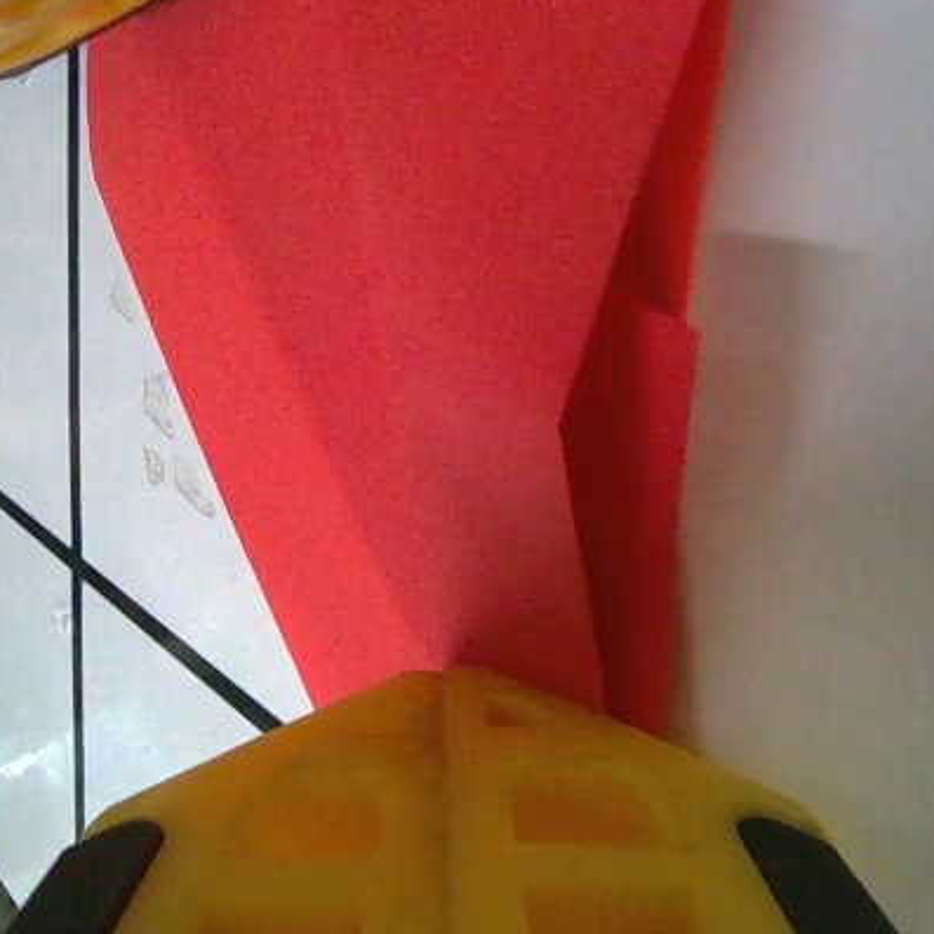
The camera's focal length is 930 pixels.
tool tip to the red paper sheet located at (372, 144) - 5.8cm
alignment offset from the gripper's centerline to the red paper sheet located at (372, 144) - left by 0.7cm, then up by 5.2cm
